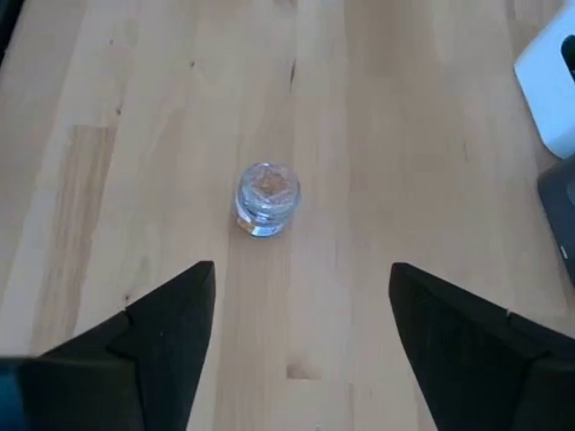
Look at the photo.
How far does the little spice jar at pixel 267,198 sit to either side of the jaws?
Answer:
Something like 12 millimeters left.
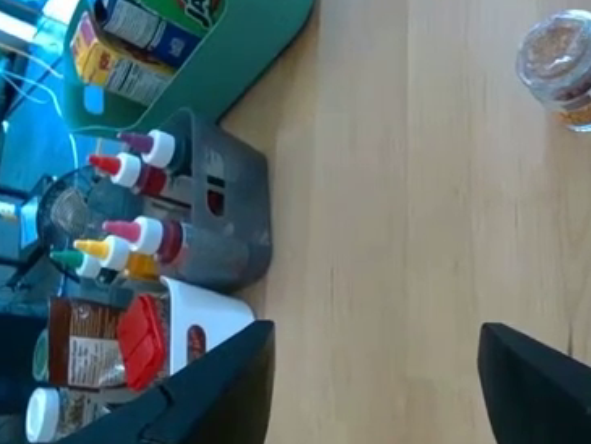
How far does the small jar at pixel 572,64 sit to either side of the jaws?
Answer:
Something like 97 millimeters right.
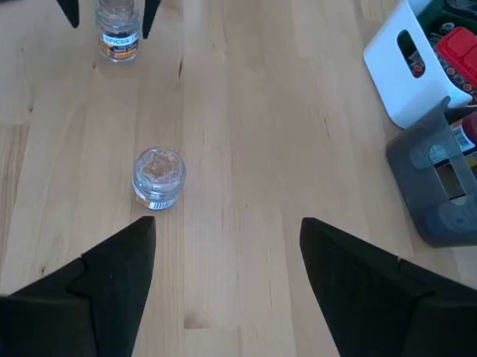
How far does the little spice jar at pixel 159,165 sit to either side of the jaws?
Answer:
Something like 42 millimeters left.
